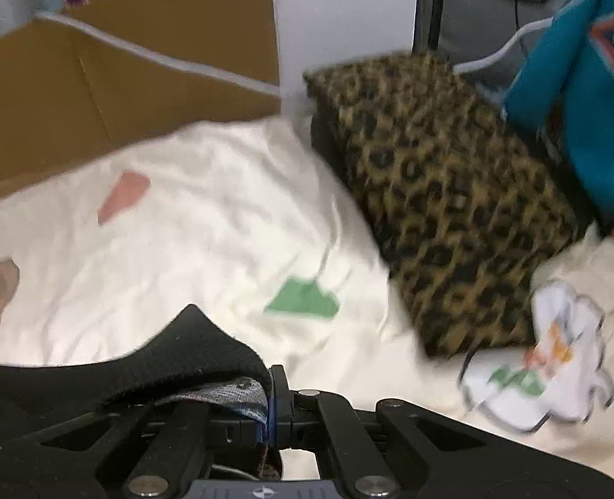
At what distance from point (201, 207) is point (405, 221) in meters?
0.184

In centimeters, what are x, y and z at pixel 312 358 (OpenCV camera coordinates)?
(0.4, 6.9, 23.9)

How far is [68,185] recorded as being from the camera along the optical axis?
386 millimetres

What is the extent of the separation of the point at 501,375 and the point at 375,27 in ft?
1.427

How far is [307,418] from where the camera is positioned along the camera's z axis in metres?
0.089

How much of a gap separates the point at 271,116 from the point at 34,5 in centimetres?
43.4

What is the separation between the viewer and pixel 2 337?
0.243 m

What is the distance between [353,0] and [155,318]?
0.432 m

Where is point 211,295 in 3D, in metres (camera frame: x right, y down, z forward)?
(-0.071, 0.034, 0.283)

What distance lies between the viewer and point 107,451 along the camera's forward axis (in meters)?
0.059

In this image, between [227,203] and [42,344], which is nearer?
[42,344]

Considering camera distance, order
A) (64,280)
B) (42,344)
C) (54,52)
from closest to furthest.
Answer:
(42,344)
(64,280)
(54,52)

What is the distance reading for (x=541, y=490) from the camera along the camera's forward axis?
4.8cm

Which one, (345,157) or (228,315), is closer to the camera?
(228,315)

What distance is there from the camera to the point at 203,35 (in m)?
0.384

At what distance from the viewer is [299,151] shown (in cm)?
40.0

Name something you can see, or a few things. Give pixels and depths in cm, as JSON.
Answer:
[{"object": "leopard-print cushion", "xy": [451, 201], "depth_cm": 28.6}]

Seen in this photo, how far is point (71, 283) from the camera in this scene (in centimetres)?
28.8
